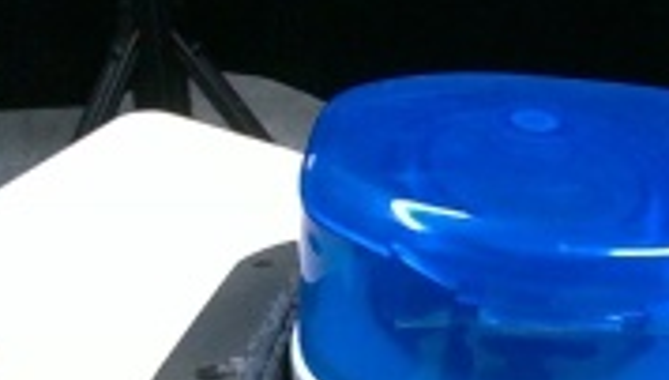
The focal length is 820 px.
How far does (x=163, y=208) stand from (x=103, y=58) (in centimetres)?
112.9

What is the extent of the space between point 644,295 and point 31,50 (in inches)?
61.87

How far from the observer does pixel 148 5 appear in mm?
1442

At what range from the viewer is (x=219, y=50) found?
1.555 m

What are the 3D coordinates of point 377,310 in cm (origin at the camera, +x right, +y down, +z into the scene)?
(0.4, 1.1, 7.2)

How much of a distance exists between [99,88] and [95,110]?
0.128 feet

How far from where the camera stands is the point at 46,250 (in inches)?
17.89

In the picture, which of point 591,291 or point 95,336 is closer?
point 591,291

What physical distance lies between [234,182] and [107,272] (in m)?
0.102

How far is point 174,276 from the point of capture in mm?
439

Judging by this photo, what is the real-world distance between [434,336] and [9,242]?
0.426m

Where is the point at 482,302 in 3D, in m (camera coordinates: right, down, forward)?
(0.013, 0.010, 0.068)

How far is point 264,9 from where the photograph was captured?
1423 millimetres

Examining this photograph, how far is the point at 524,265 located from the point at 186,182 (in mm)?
454

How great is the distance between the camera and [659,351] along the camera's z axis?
6.6 cm

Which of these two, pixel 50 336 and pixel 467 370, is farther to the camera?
pixel 50 336

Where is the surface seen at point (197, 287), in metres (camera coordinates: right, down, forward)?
(-0.068, 0.051, 0.432)

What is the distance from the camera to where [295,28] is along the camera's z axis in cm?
139.2

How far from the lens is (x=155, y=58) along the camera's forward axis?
1489 millimetres

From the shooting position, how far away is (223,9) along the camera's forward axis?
1.503 m
